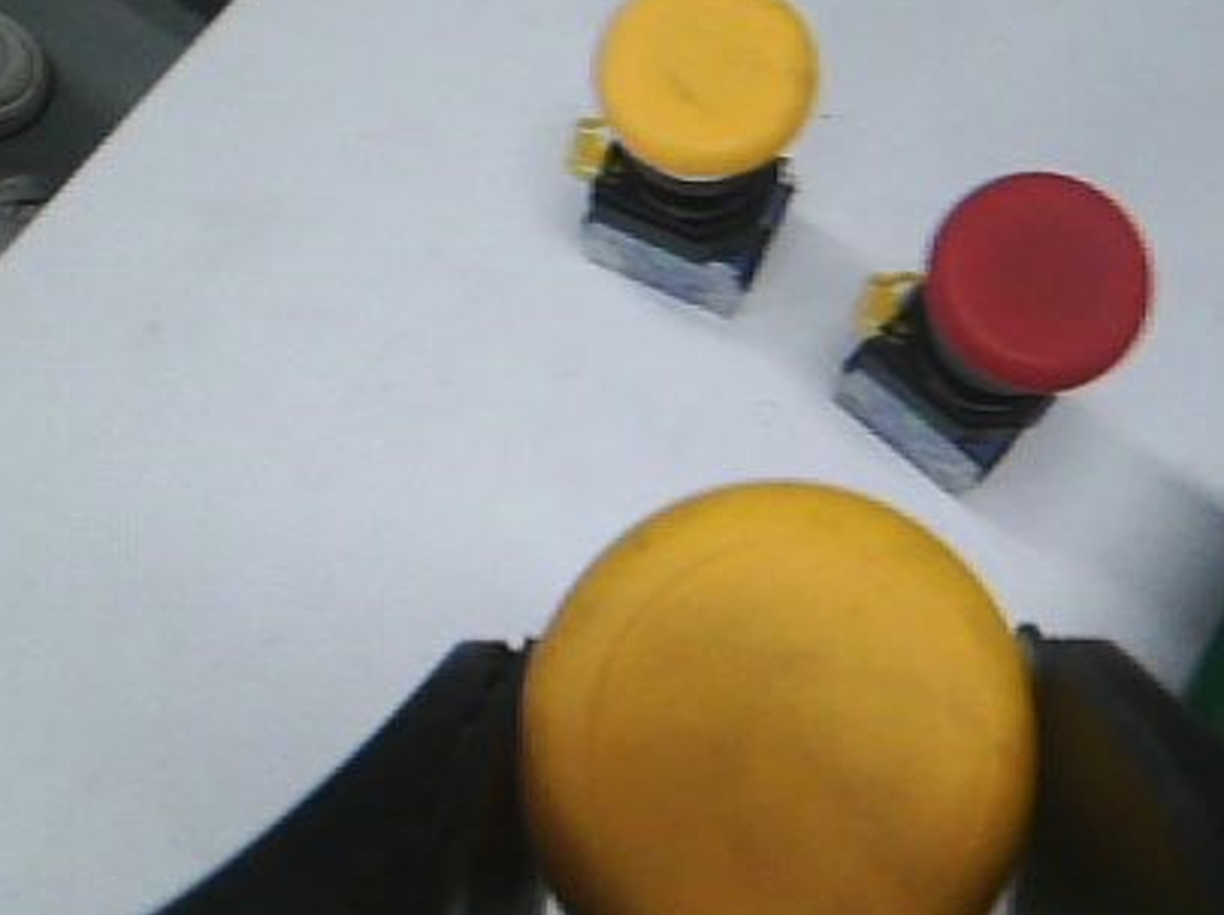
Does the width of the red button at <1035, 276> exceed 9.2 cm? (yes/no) no
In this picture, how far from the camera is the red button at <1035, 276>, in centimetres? approx. 24.3 cm
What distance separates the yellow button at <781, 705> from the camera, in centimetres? approx. 10.8 cm
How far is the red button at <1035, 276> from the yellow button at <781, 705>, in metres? approx. 0.148 m
